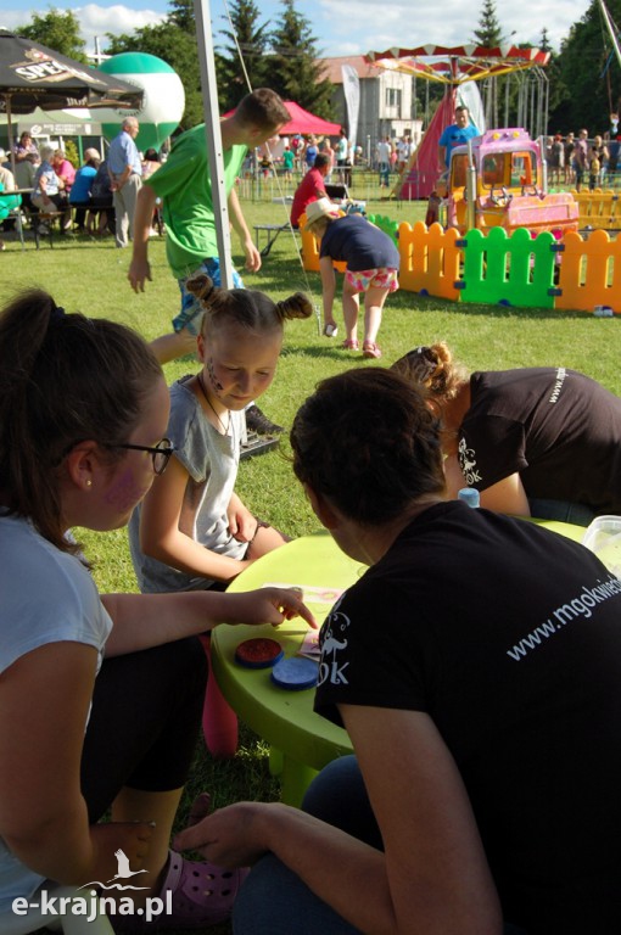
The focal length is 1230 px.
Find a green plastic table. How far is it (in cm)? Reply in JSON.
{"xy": [256, 686], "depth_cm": 205.4}
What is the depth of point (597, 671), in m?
1.580
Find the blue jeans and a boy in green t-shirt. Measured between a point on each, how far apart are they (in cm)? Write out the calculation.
Blue jeans: at (286, 890), depth ≈ 172.9 cm
Boy in green t-shirt: at (199, 210), depth ≈ 447.5 cm
Gap across the image ≈ 157.6 cm
Depth gap = 447.5 - 172.9 = 274.6 cm
Straight-line distance = √(gap across the image² + depth gap²) = √(157.6² + 274.6²) = 316.6 cm
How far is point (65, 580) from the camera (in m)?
1.731
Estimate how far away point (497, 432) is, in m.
2.628
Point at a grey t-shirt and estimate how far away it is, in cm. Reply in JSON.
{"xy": [197, 496], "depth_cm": 264.6}
